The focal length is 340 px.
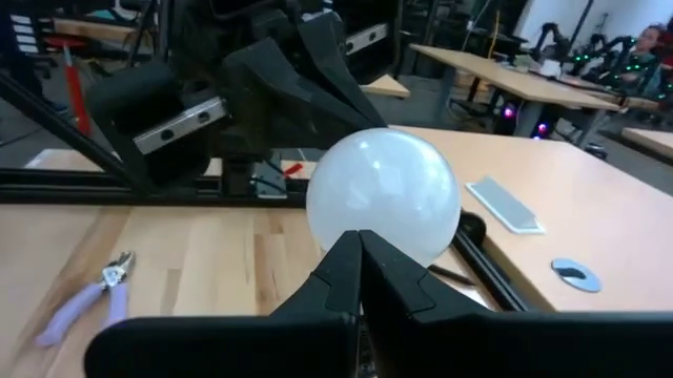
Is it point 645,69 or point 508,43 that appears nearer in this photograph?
point 645,69

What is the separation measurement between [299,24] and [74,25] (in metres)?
1.883

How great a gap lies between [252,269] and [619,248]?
2.261 feet

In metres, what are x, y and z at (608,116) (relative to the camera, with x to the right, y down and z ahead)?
(2.210, -0.569, 2.724)

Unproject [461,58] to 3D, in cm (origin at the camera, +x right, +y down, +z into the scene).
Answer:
(120.8, -122.2, 323.7)

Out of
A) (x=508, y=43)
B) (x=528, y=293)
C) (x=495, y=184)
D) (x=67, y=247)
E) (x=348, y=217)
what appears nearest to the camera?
(x=348, y=217)

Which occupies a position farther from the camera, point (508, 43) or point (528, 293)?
point (508, 43)

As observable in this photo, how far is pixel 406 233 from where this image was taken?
12.9cm

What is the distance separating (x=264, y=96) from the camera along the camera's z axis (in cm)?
16.8

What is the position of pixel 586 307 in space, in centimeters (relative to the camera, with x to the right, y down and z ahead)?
(36.8, 17.6, 49.3)

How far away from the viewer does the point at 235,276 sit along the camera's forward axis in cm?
44.0

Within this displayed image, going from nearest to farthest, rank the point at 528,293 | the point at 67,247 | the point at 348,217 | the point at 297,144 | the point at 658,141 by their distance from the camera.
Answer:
1. the point at 348,217
2. the point at 297,144
3. the point at 67,247
4. the point at 528,293
5. the point at 658,141

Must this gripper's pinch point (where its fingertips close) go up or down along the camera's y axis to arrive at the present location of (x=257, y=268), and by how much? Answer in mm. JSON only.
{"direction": "down", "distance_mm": 91}

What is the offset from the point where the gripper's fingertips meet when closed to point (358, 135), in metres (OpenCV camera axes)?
(-0.001, -0.039, 0.032)

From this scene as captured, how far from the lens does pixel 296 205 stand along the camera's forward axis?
1.954ft

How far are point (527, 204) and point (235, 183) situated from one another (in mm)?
621

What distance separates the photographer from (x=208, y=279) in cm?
42.9

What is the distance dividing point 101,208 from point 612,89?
351.8cm

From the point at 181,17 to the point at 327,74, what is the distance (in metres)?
0.089

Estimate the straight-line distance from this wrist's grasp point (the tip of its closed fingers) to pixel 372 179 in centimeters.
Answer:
3.0

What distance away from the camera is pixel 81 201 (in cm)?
50.9

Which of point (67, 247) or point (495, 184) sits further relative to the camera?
point (495, 184)

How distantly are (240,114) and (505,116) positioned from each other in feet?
11.616

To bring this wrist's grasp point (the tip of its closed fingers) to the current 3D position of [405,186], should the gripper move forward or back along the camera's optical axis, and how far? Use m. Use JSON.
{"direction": "forward", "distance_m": 0.021}

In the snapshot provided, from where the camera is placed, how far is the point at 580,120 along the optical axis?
9.377 feet

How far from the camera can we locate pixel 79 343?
331 millimetres

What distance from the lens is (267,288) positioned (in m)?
0.433
